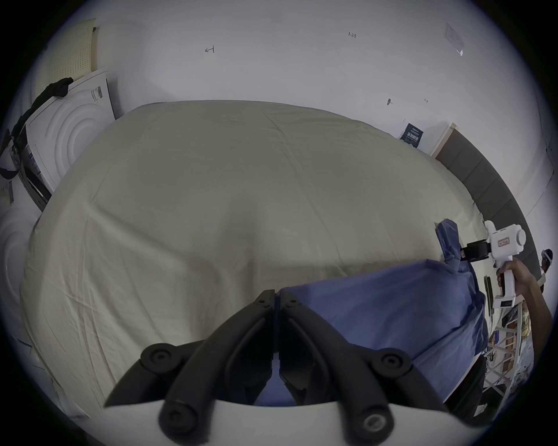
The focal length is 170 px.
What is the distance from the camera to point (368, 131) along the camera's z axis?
0.619m

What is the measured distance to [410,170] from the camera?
47.2 centimetres

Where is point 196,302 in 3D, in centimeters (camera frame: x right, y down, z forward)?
(-9.3, 8.9, 15.7)

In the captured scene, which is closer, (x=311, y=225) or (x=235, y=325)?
(x=235, y=325)

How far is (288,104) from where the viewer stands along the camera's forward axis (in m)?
0.706

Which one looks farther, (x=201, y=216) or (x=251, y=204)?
(x=251, y=204)

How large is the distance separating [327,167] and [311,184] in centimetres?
8.6

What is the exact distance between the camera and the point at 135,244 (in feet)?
0.574

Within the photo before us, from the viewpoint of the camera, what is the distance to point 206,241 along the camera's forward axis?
0.201 metres

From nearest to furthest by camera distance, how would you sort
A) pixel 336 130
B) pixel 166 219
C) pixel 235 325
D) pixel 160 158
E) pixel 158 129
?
pixel 235 325 < pixel 166 219 < pixel 160 158 < pixel 158 129 < pixel 336 130

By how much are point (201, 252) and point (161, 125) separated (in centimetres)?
50.2

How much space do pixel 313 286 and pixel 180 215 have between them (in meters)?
0.205

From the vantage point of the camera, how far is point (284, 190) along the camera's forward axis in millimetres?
277

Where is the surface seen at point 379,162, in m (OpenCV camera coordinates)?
(0.314, -0.191, 0.431)

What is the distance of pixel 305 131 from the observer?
44.9 centimetres

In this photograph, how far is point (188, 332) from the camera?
5.33 inches

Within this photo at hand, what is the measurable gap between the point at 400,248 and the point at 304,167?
250mm

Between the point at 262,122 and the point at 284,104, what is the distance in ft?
1.055

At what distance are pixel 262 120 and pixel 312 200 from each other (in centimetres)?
36.2

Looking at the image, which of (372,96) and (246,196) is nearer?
(246,196)

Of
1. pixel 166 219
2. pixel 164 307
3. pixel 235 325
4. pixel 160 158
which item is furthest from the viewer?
pixel 160 158

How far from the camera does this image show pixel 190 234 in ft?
0.663

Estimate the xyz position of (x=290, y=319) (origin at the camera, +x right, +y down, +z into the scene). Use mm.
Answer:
(6, 51, 78)
